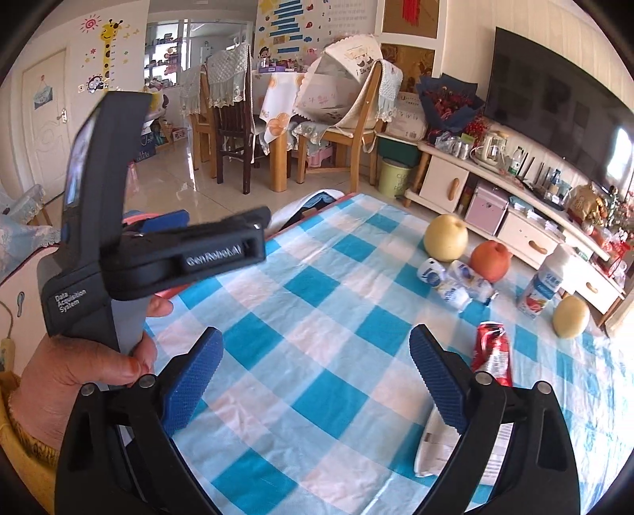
1. Estimate depth: the point at x=440, y=418. I need it in millimeters. Format: JSON
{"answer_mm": 181}
2. Estimate depth: the orange-red fruit @ x=491, y=261. I need it in millimeters. Format: JSON
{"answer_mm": 333}
3. Estimate depth: the crushed red can @ x=492, y=352. I need it in millimeters. Format: JSON
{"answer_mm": 222}
4. Estimate depth: the white wrapper @ x=438, y=448. I need it in millimeters. Format: JSON
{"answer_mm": 156}
5. Estimate depth: the point at x=270, y=438. I need it in millimeters. Format: JSON
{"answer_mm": 175}
6. Estimate depth: the point at x=255, y=80. I need it in millimeters. Format: JSON
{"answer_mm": 1088}
7. Say whether the point at x=276, y=453 is located less than 290 millimeters from the camera that shot this. Format: JSON
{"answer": true}
8. Would you say the point at x=191, y=447 is behind the point at x=210, y=215, depth-wise, from the camera's view? Format: JSON
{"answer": false}
